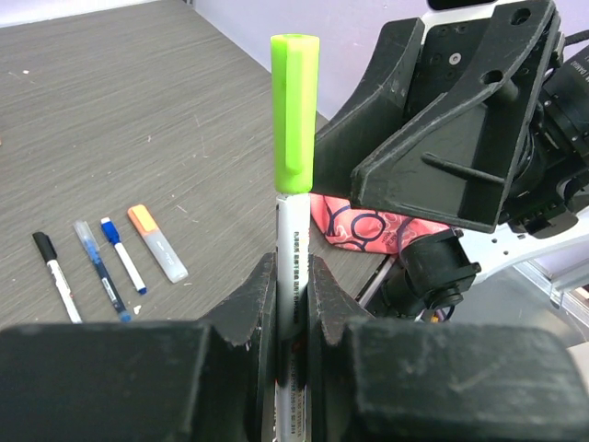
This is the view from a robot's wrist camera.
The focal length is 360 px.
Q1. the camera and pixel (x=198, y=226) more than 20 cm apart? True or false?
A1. true

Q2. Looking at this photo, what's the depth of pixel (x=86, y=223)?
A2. About 44.3 cm.

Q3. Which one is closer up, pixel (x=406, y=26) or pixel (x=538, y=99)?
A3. Pixel (x=406, y=26) is nearer.

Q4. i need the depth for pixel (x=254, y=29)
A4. 78.4 cm or so.

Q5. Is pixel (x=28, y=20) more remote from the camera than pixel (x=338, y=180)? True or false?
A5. true

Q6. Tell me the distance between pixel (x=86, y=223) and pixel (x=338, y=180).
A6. About 39.4 cm, straight-line.

